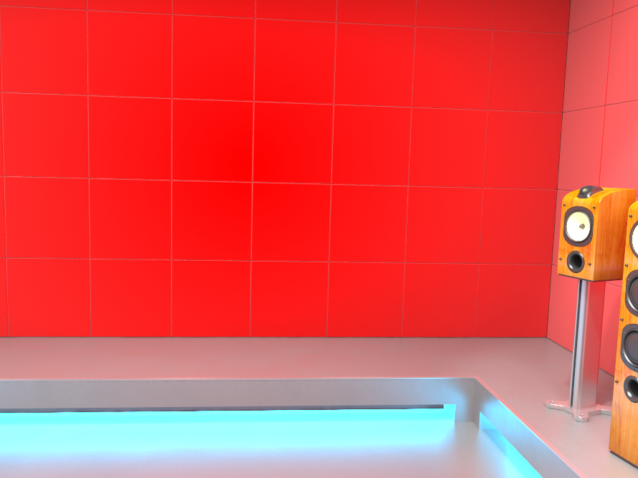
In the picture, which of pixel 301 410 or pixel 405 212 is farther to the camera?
pixel 405 212

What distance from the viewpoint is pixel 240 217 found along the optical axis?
4006mm

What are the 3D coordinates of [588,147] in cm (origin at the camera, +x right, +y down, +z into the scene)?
(161, -55, 383)

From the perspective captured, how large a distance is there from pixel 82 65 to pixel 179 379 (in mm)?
1973

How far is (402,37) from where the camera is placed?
399 cm

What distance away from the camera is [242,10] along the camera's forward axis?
12.7ft

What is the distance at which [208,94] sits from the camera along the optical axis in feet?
12.8

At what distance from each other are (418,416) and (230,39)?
8.14 ft

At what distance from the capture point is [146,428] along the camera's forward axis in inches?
128

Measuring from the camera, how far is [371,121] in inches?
159

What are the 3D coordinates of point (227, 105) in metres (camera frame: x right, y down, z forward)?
(-0.57, -0.82, 3.92)

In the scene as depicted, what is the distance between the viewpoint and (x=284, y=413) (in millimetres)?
3504

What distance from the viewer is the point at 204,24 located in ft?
12.6

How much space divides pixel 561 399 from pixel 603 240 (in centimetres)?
86

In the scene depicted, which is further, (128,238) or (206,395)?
(128,238)

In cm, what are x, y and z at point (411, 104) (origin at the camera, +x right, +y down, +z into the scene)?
(59, -85, 405)

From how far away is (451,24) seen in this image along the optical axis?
401 centimetres

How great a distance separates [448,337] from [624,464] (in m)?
1.82

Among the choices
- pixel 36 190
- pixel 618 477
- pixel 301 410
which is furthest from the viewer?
pixel 36 190

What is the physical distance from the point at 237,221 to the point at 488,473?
2.06 meters

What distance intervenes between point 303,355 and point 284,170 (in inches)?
45.5

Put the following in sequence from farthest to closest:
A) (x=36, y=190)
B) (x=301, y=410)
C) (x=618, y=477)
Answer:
(x=36, y=190) → (x=301, y=410) → (x=618, y=477)
